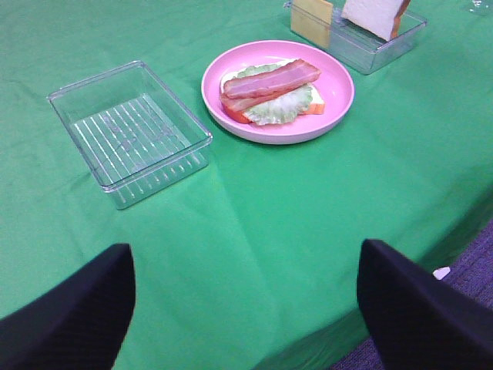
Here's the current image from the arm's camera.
Prompt: So if I just push forward from here, do I pass within 0.05 m of the bacon @ (298, 72)? (Y/N)
Response: N

Prompt: How far to go forward till I'm level with the bacon @ (298, 72)?
Response: 0.442 m

